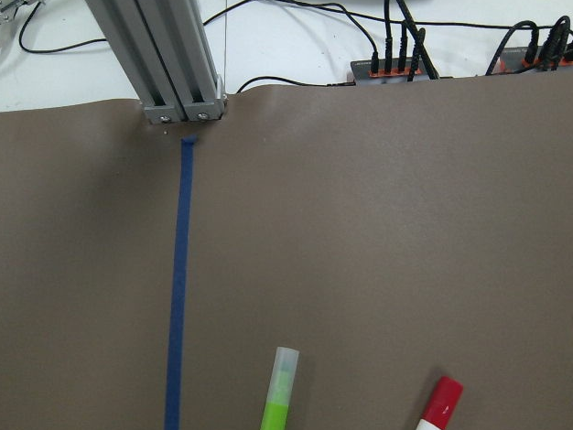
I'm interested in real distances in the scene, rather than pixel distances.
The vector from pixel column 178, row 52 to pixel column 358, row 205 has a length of 7.0 inches.
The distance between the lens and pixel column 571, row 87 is 14.6 inches.
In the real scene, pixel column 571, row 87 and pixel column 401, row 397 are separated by 12.1 inches, point to point.
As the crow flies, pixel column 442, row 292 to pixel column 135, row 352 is 8.9 inches.
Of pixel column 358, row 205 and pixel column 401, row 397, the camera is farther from pixel column 358, row 205.
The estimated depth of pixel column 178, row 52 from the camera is 12.1 inches.
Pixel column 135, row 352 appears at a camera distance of 12.0 inches.
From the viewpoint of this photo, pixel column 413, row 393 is 11.2 inches away.
